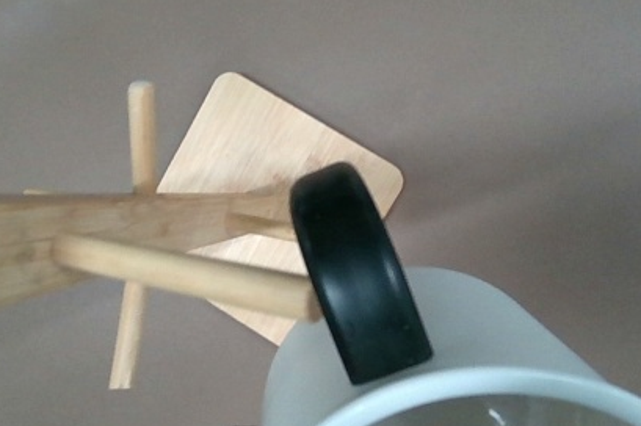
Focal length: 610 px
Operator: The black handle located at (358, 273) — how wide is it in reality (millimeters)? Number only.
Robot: 16
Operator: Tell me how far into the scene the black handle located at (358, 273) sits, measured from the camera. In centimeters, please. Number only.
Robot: 10.8
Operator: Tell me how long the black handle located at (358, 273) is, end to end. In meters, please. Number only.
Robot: 0.040
